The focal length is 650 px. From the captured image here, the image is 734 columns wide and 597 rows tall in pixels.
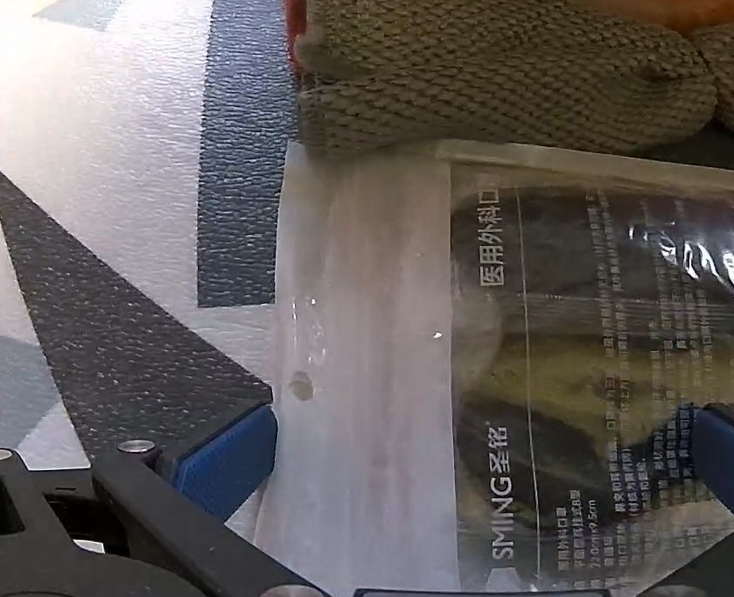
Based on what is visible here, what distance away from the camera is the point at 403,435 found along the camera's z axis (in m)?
0.158

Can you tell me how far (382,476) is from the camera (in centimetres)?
15.4

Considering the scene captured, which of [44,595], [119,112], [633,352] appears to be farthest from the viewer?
[119,112]

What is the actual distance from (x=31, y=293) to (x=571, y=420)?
0.157 meters

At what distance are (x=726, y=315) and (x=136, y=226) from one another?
17.2 centimetres

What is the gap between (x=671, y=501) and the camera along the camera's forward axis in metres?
0.141

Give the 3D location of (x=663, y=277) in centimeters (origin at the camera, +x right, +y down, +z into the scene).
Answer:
(7.9, -0.5, 16.2)

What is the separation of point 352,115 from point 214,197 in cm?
5.3

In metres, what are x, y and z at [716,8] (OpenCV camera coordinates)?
(0.126, -0.108, 0.200)

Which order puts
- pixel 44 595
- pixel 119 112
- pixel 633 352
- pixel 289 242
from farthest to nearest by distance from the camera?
pixel 119 112 > pixel 289 242 > pixel 633 352 > pixel 44 595

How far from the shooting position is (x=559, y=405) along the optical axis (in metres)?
0.153

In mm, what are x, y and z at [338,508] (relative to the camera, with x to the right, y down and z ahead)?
(-8, 50, 152)

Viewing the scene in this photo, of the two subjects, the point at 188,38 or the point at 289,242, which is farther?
the point at 188,38

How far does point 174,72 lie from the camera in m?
0.222

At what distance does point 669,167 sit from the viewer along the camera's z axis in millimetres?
195

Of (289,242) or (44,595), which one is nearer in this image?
(44,595)

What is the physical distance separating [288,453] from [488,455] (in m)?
0.049

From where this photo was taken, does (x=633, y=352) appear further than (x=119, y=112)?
No

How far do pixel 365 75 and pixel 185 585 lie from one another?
142mm

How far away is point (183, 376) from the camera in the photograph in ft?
0.557

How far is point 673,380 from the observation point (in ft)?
0.493

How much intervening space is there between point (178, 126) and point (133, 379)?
88 mm

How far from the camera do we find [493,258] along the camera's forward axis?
172mm
